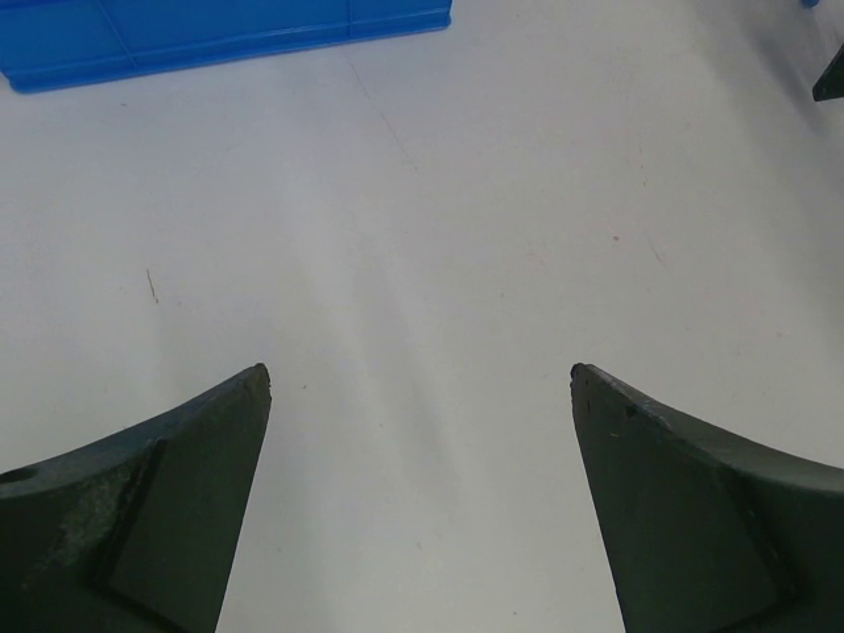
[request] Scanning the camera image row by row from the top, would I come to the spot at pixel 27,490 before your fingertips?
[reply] No.
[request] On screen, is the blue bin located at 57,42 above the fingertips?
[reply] Yes.
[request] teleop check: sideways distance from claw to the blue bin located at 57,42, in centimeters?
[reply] From here, 24.5 cm to the left.
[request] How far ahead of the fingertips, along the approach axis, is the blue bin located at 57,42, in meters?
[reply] Around 0.282 m to go.
